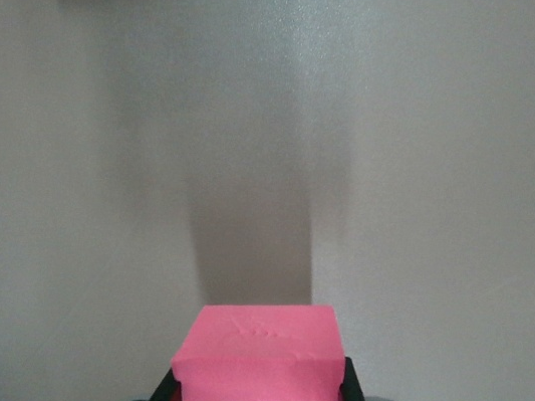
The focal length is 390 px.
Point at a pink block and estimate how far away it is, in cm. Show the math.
Location: (259, 368)
Edge pixels: (183, 392), (337, 392)
Apparent span = 337 - 183 = 154 px
True span ≈ 5.2 cm
Depth = focal length × true span / apparent span = 390 × 5.2 / 154 = 13.2 cm
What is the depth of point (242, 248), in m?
0.237
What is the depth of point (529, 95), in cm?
22.5
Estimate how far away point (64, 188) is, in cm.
23.0
